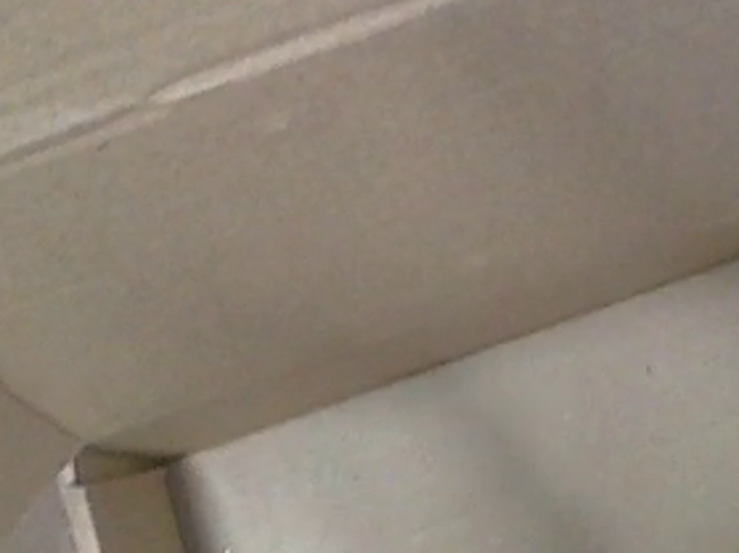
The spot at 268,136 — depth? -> Roughly 14.8 cm.
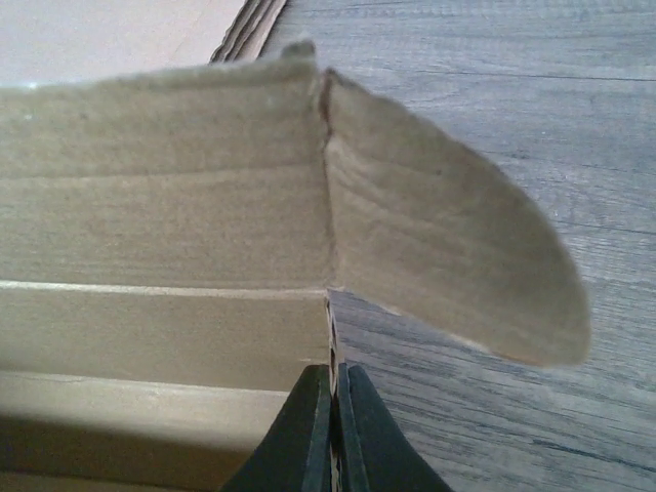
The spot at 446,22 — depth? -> Roughly 31.5 cm.
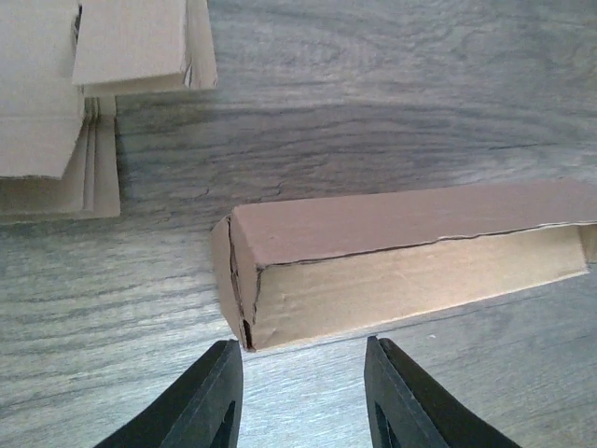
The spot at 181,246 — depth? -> Roughly 21.5 cm.
